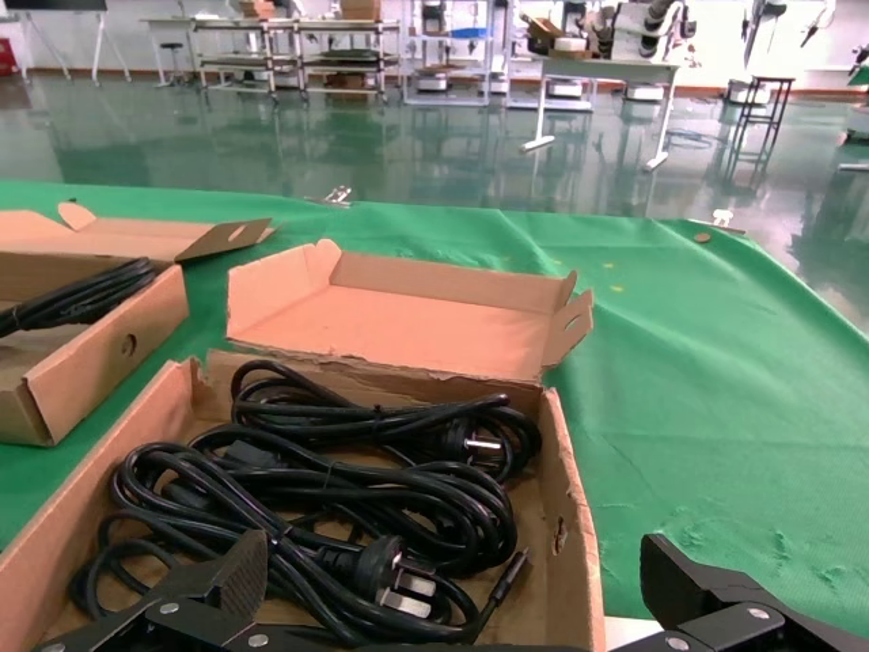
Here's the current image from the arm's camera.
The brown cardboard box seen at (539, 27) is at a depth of two hundred ninety-seven centimetres.
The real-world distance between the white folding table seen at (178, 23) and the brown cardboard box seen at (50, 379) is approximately five hundred seventy-one centimetres.
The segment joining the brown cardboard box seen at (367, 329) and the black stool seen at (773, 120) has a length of four hundred forty-one centimetres.
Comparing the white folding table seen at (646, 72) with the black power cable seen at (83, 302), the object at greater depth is the white folding table.
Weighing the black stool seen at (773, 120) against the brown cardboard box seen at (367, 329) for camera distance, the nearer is the brown cardboard box.
